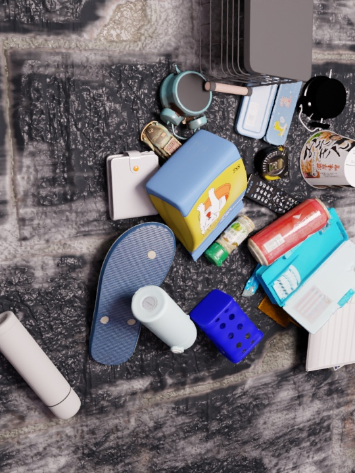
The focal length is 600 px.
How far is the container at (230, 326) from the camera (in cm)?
119.3
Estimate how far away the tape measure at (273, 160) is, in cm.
118.7
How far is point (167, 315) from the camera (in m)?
1.05
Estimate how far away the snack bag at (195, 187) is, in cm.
109.6
